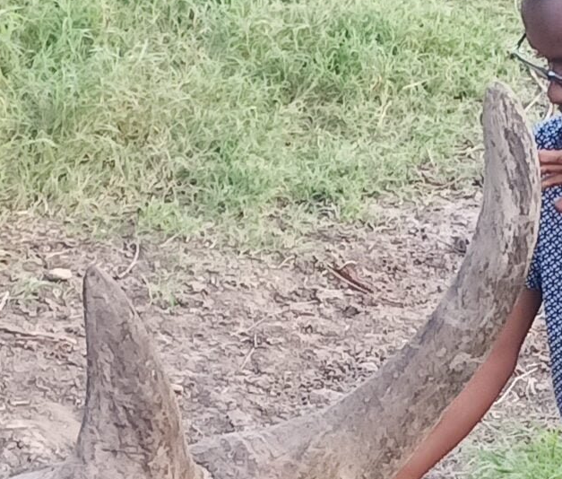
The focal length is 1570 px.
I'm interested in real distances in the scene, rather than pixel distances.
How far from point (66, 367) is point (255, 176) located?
3.65 feet

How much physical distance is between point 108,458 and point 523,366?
291 cm

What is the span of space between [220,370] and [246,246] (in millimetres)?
681

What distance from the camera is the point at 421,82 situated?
19.8ft

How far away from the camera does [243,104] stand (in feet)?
19.2

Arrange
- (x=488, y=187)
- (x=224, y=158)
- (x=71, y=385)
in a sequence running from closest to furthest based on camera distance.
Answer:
(x=488, y=187)
(x=71, y=385)
(x=224, y=158)

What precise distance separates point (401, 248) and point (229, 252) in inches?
22.6

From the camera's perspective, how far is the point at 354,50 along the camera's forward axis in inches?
241

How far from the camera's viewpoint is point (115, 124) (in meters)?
5.70

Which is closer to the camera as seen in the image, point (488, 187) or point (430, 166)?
point (488, 187)

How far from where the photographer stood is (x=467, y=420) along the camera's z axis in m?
2.43

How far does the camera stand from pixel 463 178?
5.62 metres

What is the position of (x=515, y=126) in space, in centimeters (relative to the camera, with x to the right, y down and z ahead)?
(27, -13, 182)

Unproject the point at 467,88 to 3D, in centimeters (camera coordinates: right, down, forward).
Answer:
(73, -59, 609)

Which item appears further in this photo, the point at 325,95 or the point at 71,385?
the point at 325,95

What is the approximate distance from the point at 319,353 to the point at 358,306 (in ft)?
0.93

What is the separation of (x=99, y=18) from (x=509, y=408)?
2582 mm

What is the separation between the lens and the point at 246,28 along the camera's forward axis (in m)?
6.18

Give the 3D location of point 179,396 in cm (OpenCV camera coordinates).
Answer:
(-29, 45, 457)

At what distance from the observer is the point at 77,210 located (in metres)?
5.46

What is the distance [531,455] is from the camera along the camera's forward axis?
158 inches

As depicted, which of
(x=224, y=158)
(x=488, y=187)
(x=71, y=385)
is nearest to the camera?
(x=488, y=187)

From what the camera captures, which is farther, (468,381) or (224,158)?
(224,158)
